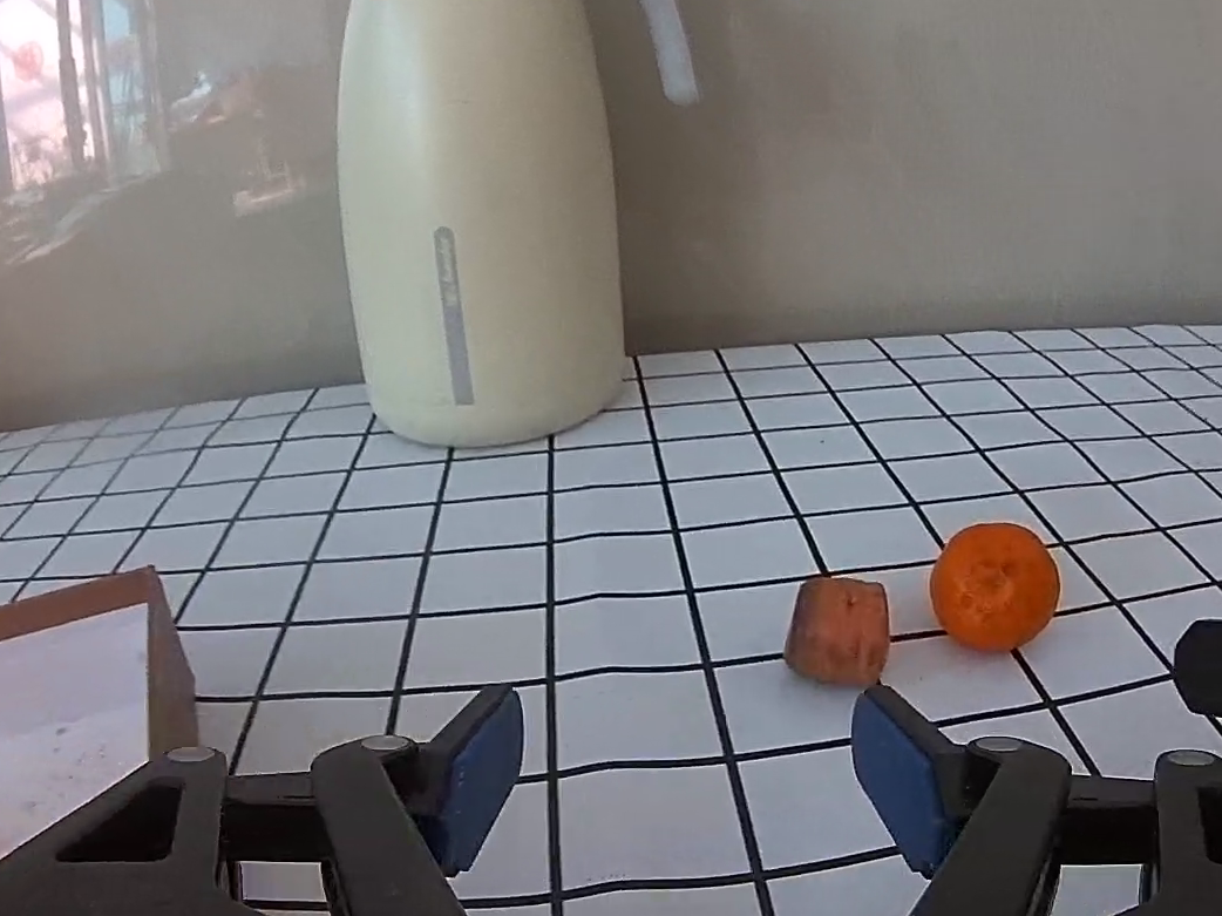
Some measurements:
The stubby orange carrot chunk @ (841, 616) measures 1.1 inches across.
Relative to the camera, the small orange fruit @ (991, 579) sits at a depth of 9.6 inches.
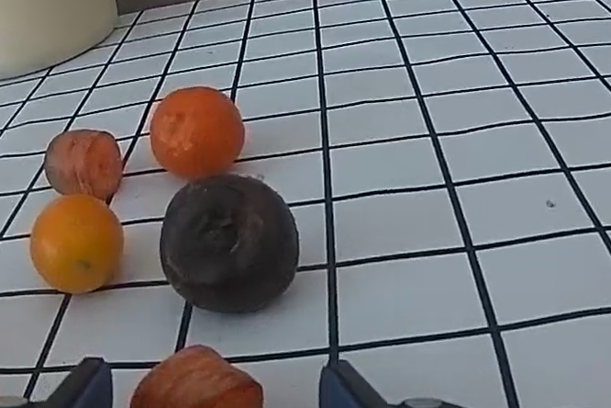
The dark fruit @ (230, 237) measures 1.7 inches across.
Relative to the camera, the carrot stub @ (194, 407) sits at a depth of 6.1 inches.
